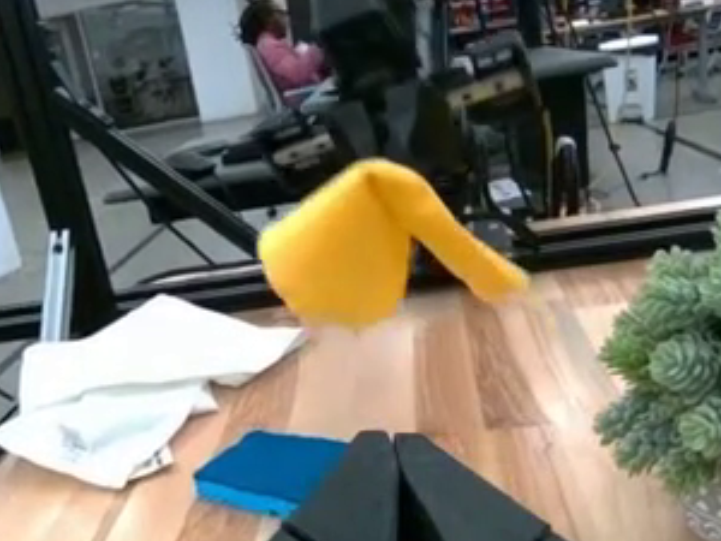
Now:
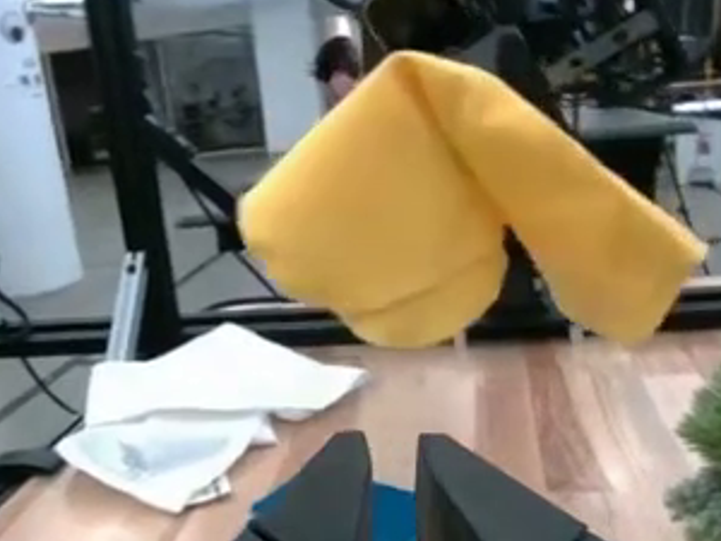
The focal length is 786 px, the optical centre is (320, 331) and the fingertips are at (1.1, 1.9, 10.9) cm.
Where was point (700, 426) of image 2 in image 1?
[620, 350]
